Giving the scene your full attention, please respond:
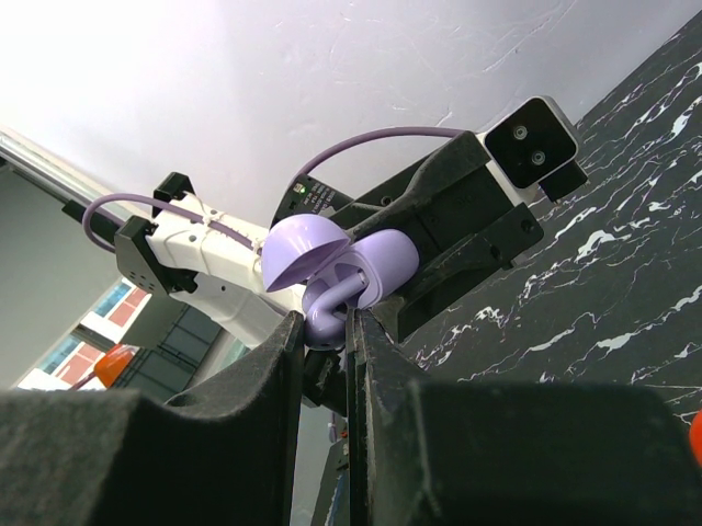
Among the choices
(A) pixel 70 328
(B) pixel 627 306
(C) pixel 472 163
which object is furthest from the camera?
(A) pixel 70 328

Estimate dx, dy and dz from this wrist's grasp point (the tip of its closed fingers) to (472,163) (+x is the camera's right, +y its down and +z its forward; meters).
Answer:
(0.073, -0.073, 0.084)

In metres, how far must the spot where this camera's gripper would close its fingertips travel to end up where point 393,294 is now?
0.028

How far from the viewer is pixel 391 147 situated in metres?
0.715

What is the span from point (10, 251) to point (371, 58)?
313.0cm

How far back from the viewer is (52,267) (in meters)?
2.855

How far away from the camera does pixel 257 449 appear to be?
0.052 metres

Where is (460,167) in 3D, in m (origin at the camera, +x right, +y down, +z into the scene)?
(0.058, -0.053, 0.230)

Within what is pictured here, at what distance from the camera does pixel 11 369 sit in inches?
96.31

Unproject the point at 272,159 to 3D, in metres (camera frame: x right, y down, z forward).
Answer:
(-0.145, -0.198, 0.793)

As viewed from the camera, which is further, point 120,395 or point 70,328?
point 70,328

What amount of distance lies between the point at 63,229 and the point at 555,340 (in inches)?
136.98

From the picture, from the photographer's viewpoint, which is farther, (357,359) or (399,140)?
(399,140)

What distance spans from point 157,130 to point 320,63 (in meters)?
0.360

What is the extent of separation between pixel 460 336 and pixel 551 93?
0.370m

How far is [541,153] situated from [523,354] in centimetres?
23.4

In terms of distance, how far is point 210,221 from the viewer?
1.348 ft

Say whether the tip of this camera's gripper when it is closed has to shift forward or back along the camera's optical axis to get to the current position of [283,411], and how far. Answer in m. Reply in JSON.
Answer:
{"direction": "back", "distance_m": 0.076}

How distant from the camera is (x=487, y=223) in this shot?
0.239 meters

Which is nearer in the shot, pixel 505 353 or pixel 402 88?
pixel 505 353

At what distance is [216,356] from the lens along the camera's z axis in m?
2.665

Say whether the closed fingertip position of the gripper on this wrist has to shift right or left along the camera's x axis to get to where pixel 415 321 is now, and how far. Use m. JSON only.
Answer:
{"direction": "right", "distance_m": 0.039}

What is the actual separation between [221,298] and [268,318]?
0.075 m

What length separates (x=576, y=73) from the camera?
583 millimetres

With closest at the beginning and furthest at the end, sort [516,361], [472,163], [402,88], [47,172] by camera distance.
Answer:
1. [472,163]
2. [516,361]
3. [402,88]
4. [47,172]

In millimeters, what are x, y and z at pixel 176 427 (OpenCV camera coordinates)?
(-14, 13, 35)

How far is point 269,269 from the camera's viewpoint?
0.143 m
